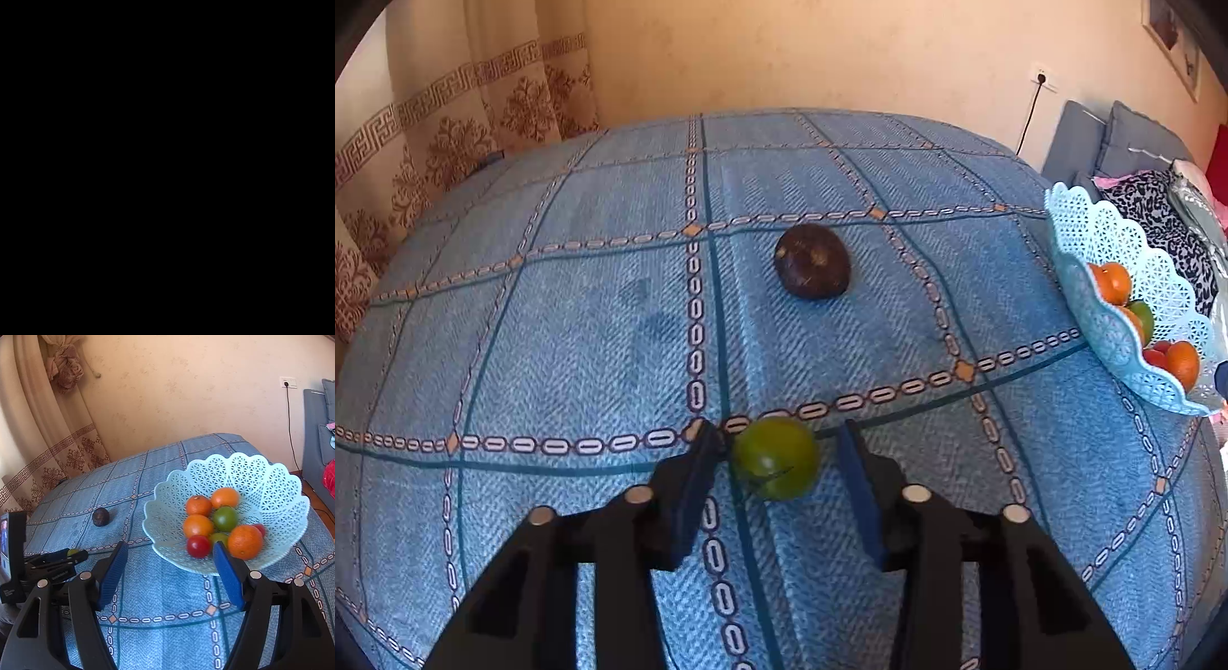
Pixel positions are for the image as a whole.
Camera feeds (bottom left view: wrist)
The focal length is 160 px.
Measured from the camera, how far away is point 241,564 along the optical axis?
83 mm

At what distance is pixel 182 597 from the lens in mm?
163

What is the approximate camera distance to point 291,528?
0.446ft

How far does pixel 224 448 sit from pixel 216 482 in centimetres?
17.3

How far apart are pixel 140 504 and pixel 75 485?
354mm

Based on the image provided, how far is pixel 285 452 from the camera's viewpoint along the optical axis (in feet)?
3.477

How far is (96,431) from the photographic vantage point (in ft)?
3.466

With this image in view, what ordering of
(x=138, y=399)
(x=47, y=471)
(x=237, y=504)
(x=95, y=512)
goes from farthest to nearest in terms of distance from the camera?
(x=138, y=399)
(x=47, y=471)
(x=95, y=512)
(x=237, y=504)

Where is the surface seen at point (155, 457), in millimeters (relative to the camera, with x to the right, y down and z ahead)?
(-41, -146, 498)

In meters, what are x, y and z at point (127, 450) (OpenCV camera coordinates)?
(-0.315, -0.404, 1.175)

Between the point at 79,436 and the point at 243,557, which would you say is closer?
the point at 243,557

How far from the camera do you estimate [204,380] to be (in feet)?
2.659

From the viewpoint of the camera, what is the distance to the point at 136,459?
53.6 cm

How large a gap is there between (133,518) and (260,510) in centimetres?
22.3

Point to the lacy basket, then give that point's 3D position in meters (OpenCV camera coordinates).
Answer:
(273, 489), at (0.161, -0.020, 0.200)

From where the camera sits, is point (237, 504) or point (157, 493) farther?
point (157, 493)

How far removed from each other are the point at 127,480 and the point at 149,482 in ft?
0.269

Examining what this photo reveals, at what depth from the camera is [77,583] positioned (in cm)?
6.5
